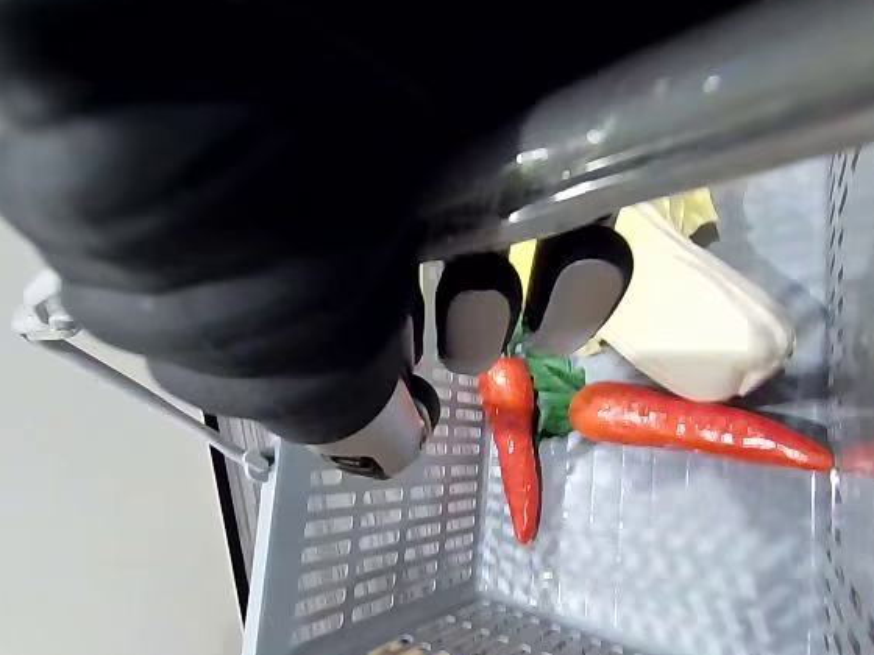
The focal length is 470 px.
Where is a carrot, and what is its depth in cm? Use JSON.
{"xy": [614, 412], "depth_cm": 25.7}
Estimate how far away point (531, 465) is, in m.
0.313
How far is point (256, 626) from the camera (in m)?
0.241
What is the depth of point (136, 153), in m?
0.045
